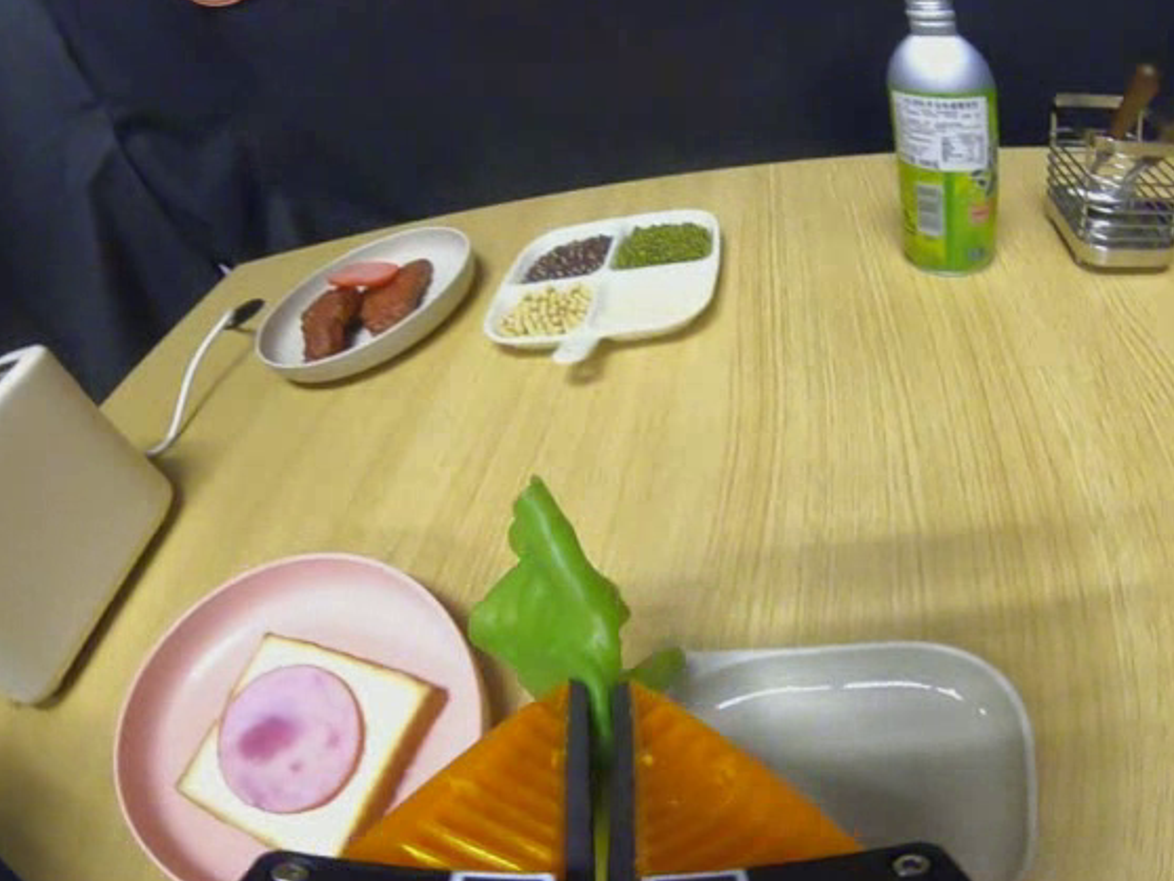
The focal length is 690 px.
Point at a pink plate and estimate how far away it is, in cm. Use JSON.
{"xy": [186, 678], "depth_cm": 27.6}
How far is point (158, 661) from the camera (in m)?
0.271
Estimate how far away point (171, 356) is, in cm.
66.5
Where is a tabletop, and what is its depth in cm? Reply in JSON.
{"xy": [922, 467], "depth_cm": 28.7}
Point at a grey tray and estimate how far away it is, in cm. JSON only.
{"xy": [899, 743], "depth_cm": 19.1}
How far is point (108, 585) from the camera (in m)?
0.354
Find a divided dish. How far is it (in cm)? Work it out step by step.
Location: (606, 280)
Opposite edges: (487, 315), (721, 257)
Span in pixels = √((721 − 487)² + (315 − 257)²) = 241 px
Real span ≈ 16.7 cm
Depth = focal length × real span ÷ span in pixels = 690 × 16.7 ÷ 241 = 47.8 cm
